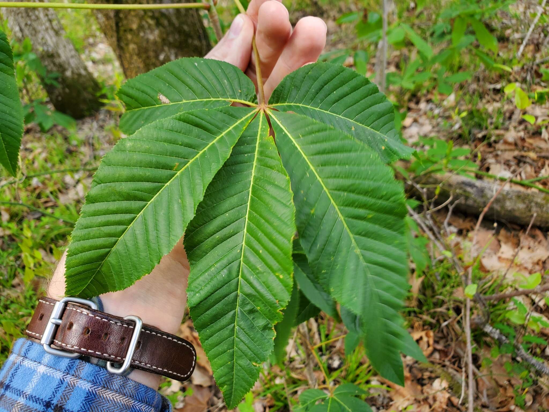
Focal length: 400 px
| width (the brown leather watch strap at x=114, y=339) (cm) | 2.0 |
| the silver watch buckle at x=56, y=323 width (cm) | 2.8 |
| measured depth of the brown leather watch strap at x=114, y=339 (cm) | 18.7 |
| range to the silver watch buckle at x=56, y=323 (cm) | 18.4 |
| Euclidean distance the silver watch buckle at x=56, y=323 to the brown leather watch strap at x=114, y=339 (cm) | 2.7 |
